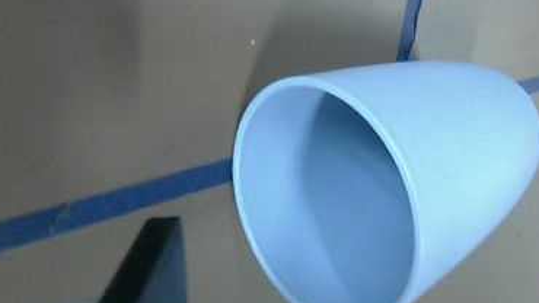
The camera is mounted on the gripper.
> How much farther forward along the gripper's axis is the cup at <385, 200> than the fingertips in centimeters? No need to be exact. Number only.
11
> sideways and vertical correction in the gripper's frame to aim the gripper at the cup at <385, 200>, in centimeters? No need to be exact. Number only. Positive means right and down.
[1, 4]
